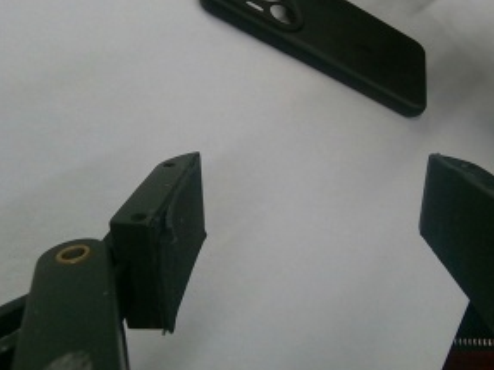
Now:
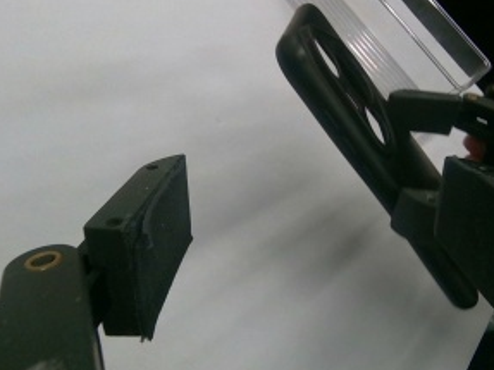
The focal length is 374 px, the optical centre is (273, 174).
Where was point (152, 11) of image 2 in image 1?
out of view
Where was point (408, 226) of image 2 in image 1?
moved
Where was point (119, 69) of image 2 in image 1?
out of view
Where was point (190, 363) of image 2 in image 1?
[229, 183]
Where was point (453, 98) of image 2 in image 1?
moved
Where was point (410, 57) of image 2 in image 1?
out of view
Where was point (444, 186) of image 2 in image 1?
on the gripper
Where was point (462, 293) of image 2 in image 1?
moved
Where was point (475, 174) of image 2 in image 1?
on the gripper
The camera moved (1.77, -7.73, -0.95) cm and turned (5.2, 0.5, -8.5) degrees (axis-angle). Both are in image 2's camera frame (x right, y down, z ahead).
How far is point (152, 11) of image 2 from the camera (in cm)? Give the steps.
Same point in image 1: out of view, so can't triangulate
Estimated depth ≈ 28.6 cm
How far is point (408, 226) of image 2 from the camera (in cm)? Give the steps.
Same point in image 1: it moved, so can't triangulate
Estimated depth ≈ 14.9 cm
